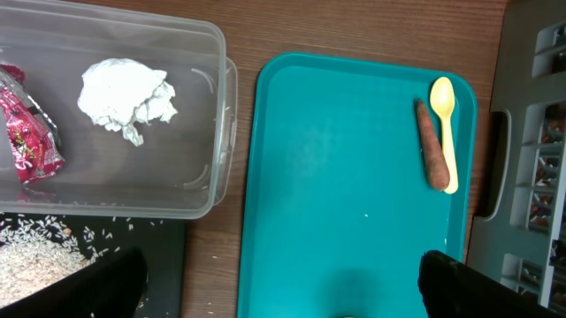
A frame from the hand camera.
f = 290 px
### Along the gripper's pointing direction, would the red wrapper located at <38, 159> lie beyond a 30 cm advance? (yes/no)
no

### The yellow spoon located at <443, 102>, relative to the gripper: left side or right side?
right

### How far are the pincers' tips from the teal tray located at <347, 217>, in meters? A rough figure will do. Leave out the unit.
0.31

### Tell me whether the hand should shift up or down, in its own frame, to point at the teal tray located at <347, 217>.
down

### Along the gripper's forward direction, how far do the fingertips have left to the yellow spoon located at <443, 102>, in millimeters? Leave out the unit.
313

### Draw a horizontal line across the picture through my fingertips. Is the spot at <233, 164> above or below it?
above

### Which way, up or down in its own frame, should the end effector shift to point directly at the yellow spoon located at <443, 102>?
down

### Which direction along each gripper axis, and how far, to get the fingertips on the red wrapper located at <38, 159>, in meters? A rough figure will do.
left by 0.27, then down by 0.06, then forward by 0.21

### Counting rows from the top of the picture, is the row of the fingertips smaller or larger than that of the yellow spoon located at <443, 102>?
larger

